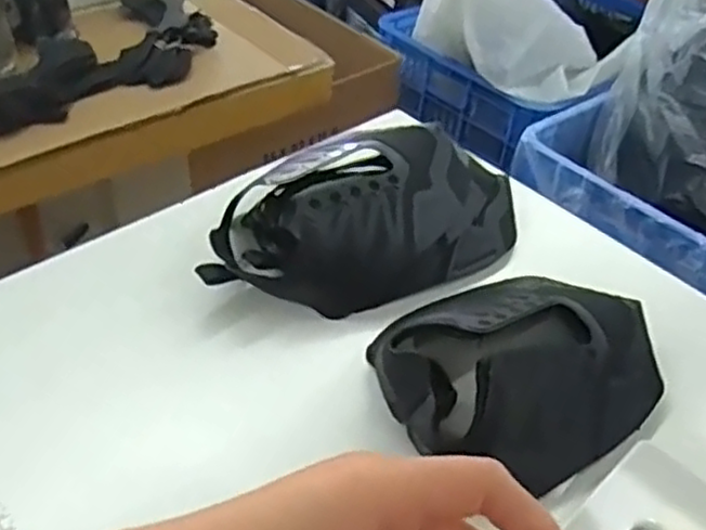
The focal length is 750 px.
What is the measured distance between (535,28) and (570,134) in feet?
0.587

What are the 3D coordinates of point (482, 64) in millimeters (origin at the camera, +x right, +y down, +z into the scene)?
(214, -329, 1240)

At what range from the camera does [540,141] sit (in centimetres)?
116.8

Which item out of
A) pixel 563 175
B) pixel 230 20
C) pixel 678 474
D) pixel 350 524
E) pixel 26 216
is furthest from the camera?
pixel 563 175

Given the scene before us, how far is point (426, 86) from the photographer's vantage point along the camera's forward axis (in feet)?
4.406

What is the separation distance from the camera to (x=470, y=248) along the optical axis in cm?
61.1

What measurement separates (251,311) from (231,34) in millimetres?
432

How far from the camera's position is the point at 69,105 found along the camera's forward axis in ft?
2.377

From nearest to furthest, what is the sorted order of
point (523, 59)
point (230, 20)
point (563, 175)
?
point (230, 20) < point (563, 175) < point (523, 59)

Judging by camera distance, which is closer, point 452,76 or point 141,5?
point 141,5

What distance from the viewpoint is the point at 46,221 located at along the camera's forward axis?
2.625 ft

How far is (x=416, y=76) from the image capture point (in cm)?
137.3

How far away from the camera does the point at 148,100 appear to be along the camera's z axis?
74.8cm

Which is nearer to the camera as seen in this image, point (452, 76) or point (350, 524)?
point (350, 524)

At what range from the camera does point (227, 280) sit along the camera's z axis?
1.810 ft

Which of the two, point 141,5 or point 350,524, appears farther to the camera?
point 141,5

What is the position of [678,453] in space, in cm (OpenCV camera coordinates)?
(21.7, 12.6, 49.6)

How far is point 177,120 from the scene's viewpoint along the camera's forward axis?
748 mm

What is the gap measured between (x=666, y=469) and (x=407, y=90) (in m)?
1.044

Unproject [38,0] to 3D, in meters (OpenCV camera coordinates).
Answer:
(-0.330, -0.278, 0.797)

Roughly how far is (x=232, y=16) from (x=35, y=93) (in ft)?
0.962

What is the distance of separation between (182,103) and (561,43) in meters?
0.737

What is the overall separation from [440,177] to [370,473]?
16.49 inches
